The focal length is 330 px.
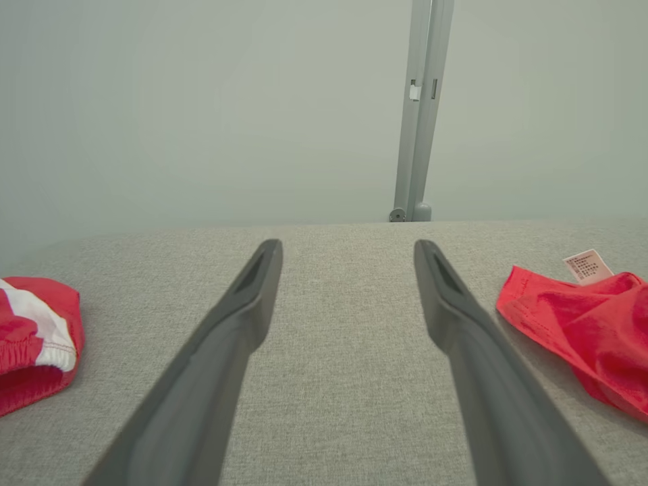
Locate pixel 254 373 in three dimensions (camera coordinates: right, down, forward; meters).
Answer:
(-0.047, 0.090, 0.231)

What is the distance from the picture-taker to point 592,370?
0.642 feet

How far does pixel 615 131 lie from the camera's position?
0.651m

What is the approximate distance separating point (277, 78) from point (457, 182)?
0.431m

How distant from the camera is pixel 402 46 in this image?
0.559 m

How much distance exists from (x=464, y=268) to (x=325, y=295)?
0.469ft

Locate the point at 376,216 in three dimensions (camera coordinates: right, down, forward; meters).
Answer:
(0.118, -0.061, 0.740)

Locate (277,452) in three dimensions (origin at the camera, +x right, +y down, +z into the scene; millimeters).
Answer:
(-26, 118, 189)

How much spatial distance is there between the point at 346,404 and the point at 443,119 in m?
0.595

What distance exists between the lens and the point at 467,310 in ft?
0.257

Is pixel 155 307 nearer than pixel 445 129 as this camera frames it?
Yes

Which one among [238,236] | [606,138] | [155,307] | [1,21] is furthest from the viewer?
[606,138]

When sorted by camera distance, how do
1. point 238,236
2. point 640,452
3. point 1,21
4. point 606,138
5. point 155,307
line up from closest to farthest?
point 640,452
point 155,307
point 238,236
point 1,21
point 606,138

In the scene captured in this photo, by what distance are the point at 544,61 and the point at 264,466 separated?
75.4 cm

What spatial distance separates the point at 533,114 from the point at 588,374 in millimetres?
612

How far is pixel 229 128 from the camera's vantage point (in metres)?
0.628

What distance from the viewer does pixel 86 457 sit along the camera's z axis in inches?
7.50

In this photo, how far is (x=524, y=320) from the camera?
0.234 metres

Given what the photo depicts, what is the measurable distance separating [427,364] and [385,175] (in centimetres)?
51.3

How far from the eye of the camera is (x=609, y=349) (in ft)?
0.663

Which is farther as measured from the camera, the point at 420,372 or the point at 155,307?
the point at 155,307

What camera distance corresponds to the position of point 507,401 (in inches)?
2.35

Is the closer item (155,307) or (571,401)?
(571,401)
